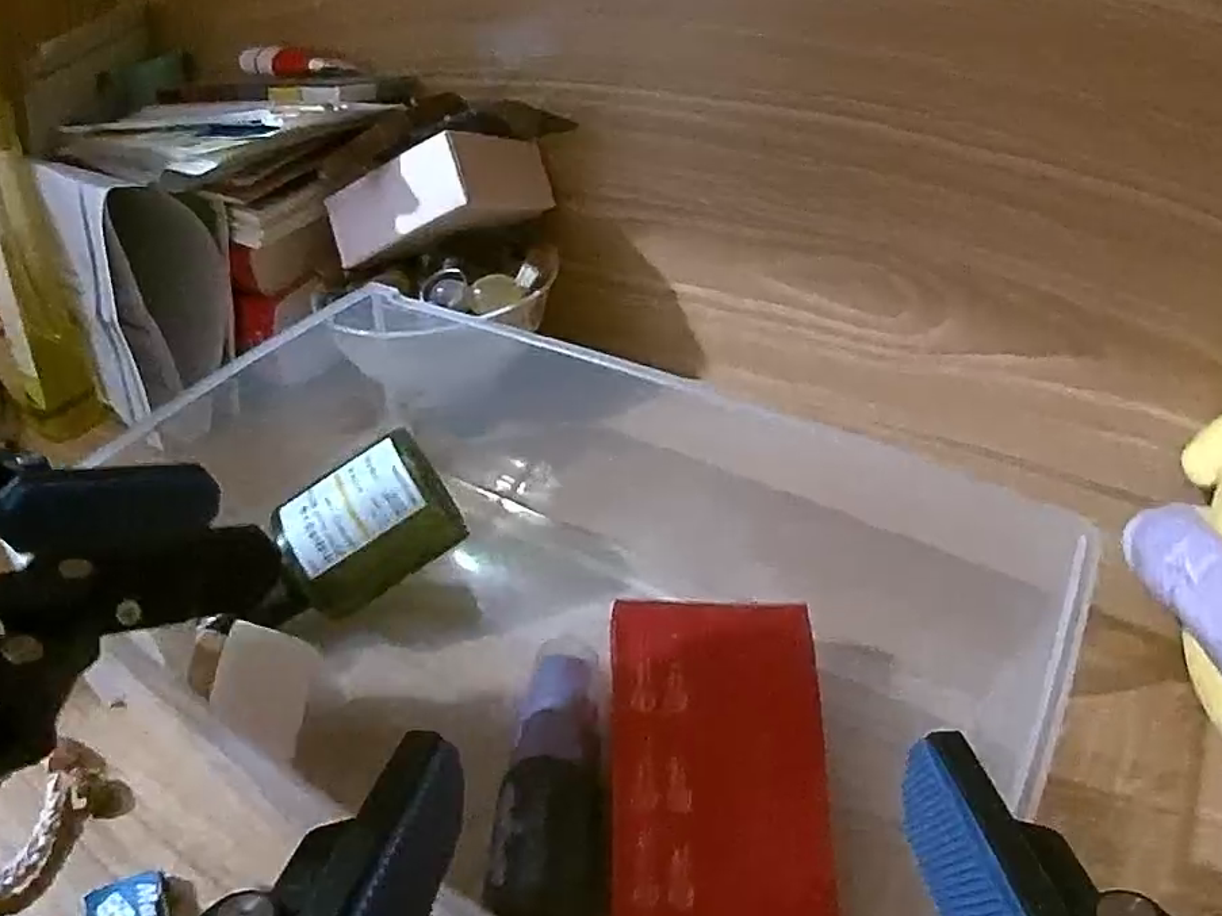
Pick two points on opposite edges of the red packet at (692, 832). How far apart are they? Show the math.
True size ≈ 5.3 cm
Edge pixels: (612, 832), (831, 832)
Apparent size = 831 - 612 = 219 px
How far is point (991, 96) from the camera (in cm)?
25.8
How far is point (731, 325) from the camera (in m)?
0.362
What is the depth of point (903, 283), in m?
0.318
